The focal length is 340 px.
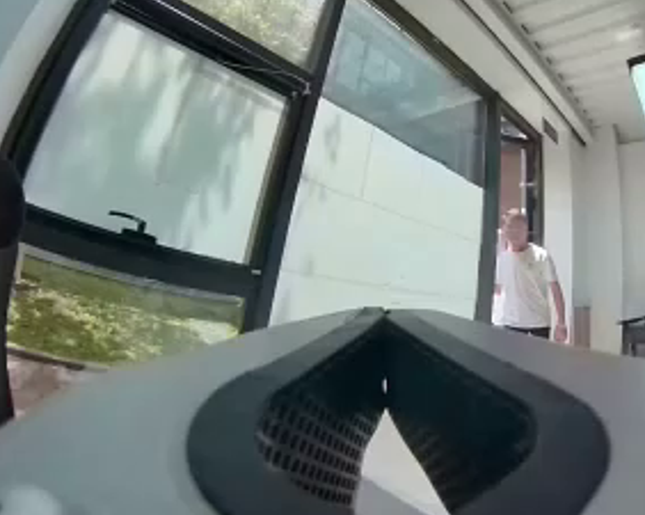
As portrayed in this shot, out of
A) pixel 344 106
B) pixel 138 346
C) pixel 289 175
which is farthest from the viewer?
pixel 344 106

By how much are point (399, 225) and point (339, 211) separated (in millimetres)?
399

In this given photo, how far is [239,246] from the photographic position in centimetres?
134.3

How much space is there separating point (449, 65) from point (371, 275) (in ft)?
4.804

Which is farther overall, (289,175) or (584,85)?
(584,85)

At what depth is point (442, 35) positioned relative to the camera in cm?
180.6

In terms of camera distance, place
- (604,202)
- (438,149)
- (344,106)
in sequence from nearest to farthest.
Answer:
(344,106)
(438,149)
(604,202)

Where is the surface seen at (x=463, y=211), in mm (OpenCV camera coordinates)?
(916, -267, 2143)

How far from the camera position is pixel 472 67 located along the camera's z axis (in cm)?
205.2

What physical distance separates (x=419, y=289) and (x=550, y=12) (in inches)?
80.98

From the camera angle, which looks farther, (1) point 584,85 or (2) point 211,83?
(1) point 584,85

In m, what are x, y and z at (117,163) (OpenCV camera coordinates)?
(-0.690, -0.269, 1.068)

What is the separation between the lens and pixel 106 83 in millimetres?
991

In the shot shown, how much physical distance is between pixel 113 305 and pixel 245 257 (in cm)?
49.2

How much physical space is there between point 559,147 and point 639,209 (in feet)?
3.959

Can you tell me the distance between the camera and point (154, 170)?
1.138 meters

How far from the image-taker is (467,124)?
2123mm

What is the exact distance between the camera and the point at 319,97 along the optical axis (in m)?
1.367

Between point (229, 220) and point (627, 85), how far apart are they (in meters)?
3.359

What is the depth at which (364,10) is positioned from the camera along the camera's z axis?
152.1 centimetres

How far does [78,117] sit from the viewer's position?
0.970m

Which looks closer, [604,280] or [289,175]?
[289,175]

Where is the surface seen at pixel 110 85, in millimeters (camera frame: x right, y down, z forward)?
(-741, -520, 1000)
